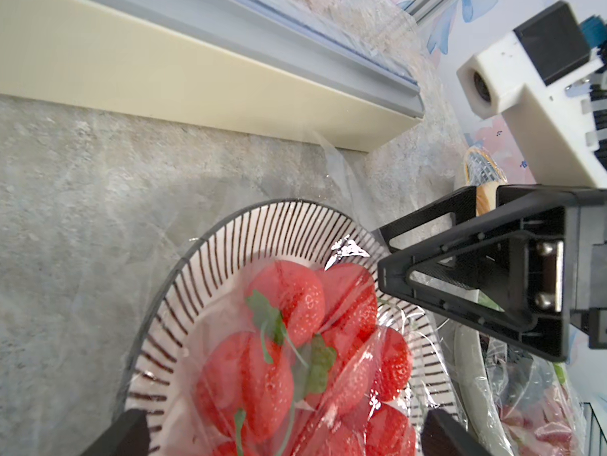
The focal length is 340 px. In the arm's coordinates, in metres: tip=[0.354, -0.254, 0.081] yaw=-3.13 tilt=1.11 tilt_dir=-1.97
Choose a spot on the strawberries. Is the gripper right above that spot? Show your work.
Strawberries: at (271, 367)
Going straight down, the gripper lands at: (218, 422)
Error right in the picture ~ 0.017 m
Error up in the picture ~ 0.018 m
Picture right, in the arm's axes = (cos(yaw), sin(yaw)) = (cos(-3.13), sin(-3.13)) = (-1.000, -0.012)
Picture up, in the arm's axes = (-sin(yaw), cos(yaw)) = (0.012, -1.000)
Move = error right * picture right + error up * picture up = 0.017 * (-1.000, -0.012) + 0.018 * (0.012, -1.000) = (-0.017, -0.018) m
Goal = tip + move = (0.354, -0.254) + (-0.017, -0.018) = (0.337, -0.272) m
Length of the move = sqrt((-0.017)**2 + (-0.018)**2) = 0.025 m
Lined up (within 0.02 m)? 0.025 >= 0.02, so no
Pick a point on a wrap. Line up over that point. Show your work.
Wrap: at (334, 382)
Going straight down, the gripper lands at: (218, 422)
Error right in the picture ~ 0.049 m
Error up in the picture ~ 0.014 m
Picture right, in the arm's axes = (cos(yaw), sin(yaw)) = (cos(-3.13), sin(-3.13)) = (-1.000, -0.012)
Picture up, in the arm's axes = (-sin(yaw), cos(yaw)) = (0.012, -1.000)
Move = error right * picture right + error up * picture up = 0.049 * (-1.000, -0.012) + 0.014 * (0.012, -1.000) = (-0.049, -0.015) m
Goal = tip + move = (0.354, -0.254) + (-0.049, -0.015) = (0.305, -0.269) m
Length of the move = sqrt((-0.049)**2 + (-0.015)**2) = 0.051 m
Lined up before the move (within 0.02 m)? 0.051 >= 0.02, so no
